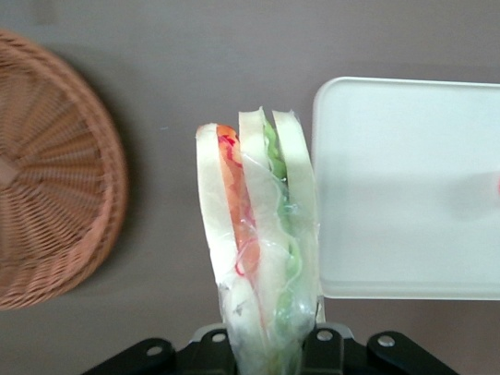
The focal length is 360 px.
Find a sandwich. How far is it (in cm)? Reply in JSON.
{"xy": [260, 244], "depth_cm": 12.5}
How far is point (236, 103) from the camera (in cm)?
40.6
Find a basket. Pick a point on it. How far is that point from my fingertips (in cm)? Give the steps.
Where the fingertips would meet: pixel (271, 290), depth ≈ 16.3 cm
Basket: pixel (51, 175), depth ≈ 40.2 cm
Forward = object depth − fingertip depth = 40.2 − 16.3 = 23.9 cm
Right of the fingertips ≈ -26.7 cm
Down from the fingertips ≈ -5.3 cm
Total distance = √(forward² + right² + down²) = √(23.9² + (-26.7)² + (-5.3)²) = 36.2 cm
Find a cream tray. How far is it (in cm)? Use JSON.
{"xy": [415, 188], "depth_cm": 42.6}
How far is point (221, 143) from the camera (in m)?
0.152
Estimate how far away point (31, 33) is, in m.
0.385
